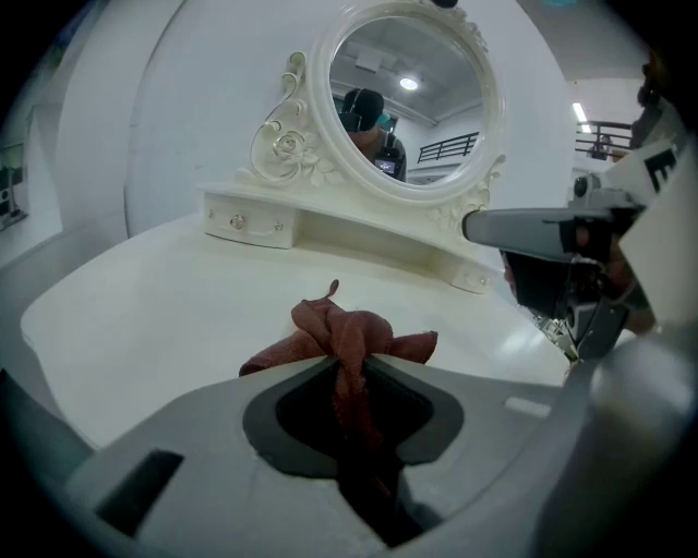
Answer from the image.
[request] checking depth order, the cloth seen at (344, 341) or pixel (283, 209) nearer the camera?
[reply] the cloth seen at (344, 341)
[request] Give me the range from the camera to pixel (441, 318). (in inches)
[reply] 10 in
[request] Depth ordering question: pixel (443, 165) in front of pixel (409, 294) relative to the camera?
[reply] no
[request] Pixel (311, 315) is less than 2 in from camera, true?
[reply] no
[request] So is pixel (238, 198) further from the camera than 6 in, would you say?
[reply] yes
[request] What's the depth of pixel (263, 322) in this frame (inches)?
[reply] 6 in
